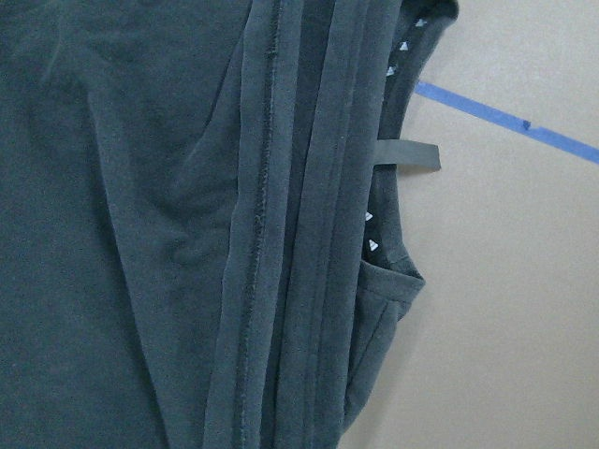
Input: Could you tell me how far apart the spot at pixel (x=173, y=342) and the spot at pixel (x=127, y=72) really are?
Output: around 16.1 centimeters
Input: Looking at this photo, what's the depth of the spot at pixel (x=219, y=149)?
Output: around 25.1 centimeters
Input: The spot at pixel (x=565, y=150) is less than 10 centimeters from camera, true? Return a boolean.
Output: false
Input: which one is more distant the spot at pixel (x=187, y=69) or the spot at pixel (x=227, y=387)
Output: the spot at pixel (x=187, y=69)
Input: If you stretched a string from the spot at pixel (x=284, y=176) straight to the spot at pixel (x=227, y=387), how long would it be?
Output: around 11.8 centimeters
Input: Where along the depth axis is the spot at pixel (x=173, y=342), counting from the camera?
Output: around 24.0 centimeters
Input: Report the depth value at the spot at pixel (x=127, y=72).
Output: around 25.8 centimeters
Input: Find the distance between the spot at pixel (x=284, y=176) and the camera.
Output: around 24.6 centimeters
